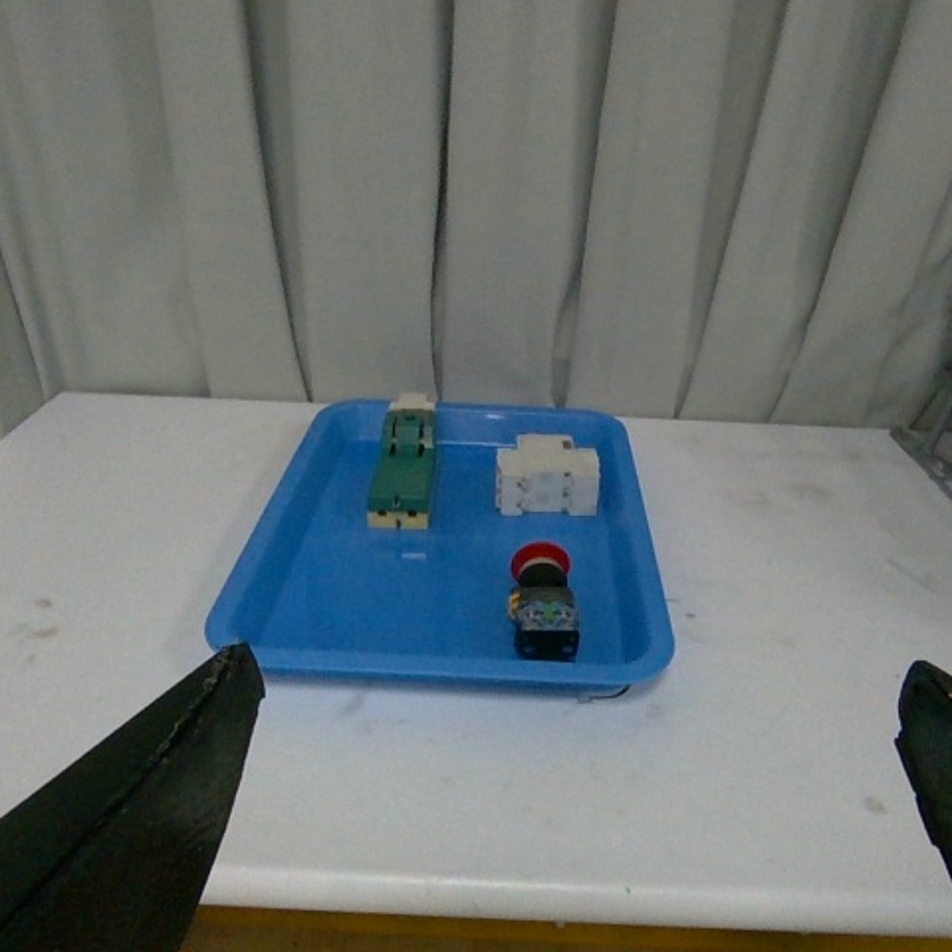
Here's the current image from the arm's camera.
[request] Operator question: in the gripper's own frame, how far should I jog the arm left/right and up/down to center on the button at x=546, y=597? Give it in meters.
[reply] right by 0.021 meters and down by 0.218 meters
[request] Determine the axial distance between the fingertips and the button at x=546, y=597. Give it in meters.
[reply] 0.291 meters
